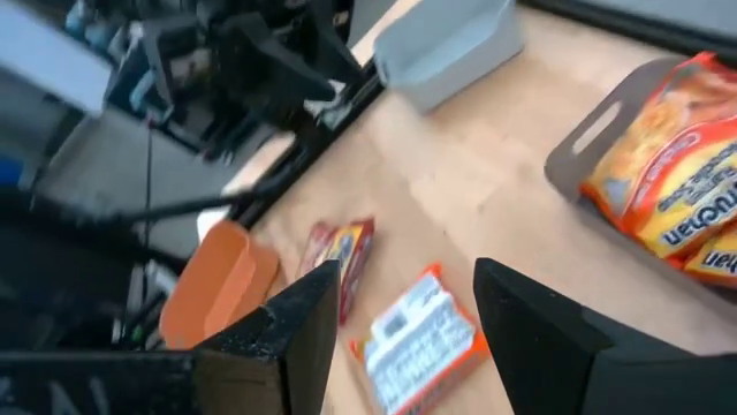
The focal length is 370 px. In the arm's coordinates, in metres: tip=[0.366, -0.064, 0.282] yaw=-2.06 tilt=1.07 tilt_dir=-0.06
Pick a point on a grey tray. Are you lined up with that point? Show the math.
Grey tray: pixel (569, 166)
Where the gripper would land if lowered straight down: (593, 384)
Gap right in the picture: about 0.039 m (measured parallel to the ground, though from here the point appears left of the landing spot)
Gap up in the picture: about 0.175 m
Picture right, in the arm's axes = (cos(yaw), sin(yaw)) = (cos(-2.06), sin(-2.06)) = (-0.470, -0.883)
Picture up, in the arm's axes = (-sin(yaw), cos(yaw)) = (0.883, -0.470)
Move = gap right * picture right + gap up * picture up = 0.039 * (-0.470, -0.883) + 0.175 * (0.883, -0.470) = (0.136, -0.117) m
Target = tip + move = (0.366, -0.064) + (0.136, -0.117) = (0.502, -0.181) m
Length of the move = sqrt(0.136^2 + (-0.117)^2) = 0.179 m
Lined up (within 0.02 m)? 0.179 >= 0.02, so no
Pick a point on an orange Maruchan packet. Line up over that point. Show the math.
Orange Maruchan packet: pixel (661, 182)
Where the gripper would land if lowered straight down: (593, 384)
Gap right in the picture: about 0.096 m
Gap up in the picture: about 0.135 m
Picture right, in the arm's axes = (cos(yaw), sin(yaw)) = (cos(-2.06), sin(-2.06)) = (-0.470, -0.883)
Picture up, in the arm's axes = (-sin(yaw), cos(yaw)) = (0.883, -0.470)
Move = gap right * picture right + gap up * picture up = 0.096 * (-0.470, -0.883) + 0.135 * (0.883, -0.470) = (0.074, -0.148) m
Target = tip + move = (0.366, -0.064) + (0.074, -0.148) = (0.440, -0.212) m
Length of the move = sqrt(0.074^2 + (-0.148)^2) = 0.165 m
Already lined up (within 0.02 m)? 0.165 >= 0.02, so no
